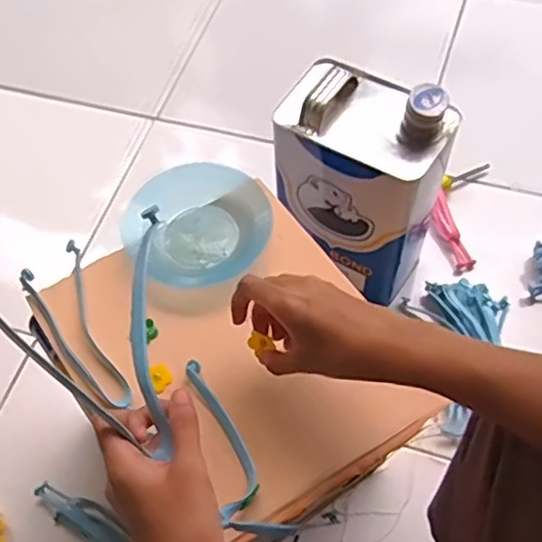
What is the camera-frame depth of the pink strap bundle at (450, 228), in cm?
82.8
